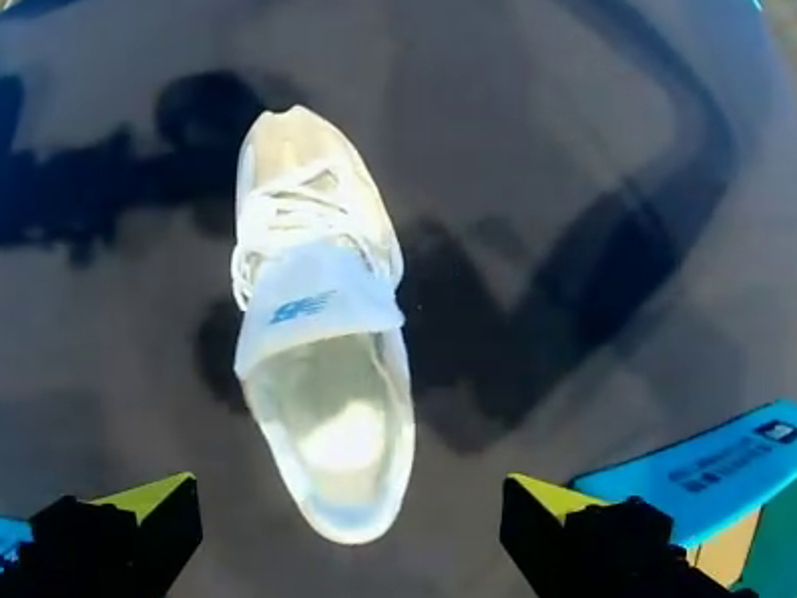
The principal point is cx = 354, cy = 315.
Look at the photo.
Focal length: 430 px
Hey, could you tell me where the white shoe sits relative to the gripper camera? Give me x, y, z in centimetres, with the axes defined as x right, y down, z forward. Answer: [-1.6, 2.8, 23.4]
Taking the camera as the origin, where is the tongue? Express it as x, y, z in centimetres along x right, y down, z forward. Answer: [-1.4, -1.2, 17.4]
